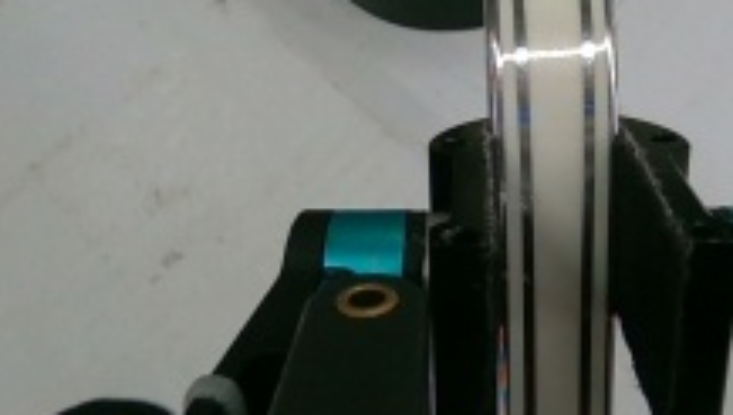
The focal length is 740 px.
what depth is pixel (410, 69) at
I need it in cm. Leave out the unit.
32.1
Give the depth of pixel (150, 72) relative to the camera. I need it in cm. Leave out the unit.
37.0
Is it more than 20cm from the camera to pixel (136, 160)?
Yes.
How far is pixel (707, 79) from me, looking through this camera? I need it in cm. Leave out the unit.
27.5
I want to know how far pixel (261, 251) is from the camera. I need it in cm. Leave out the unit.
29.9
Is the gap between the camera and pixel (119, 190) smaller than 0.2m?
No.
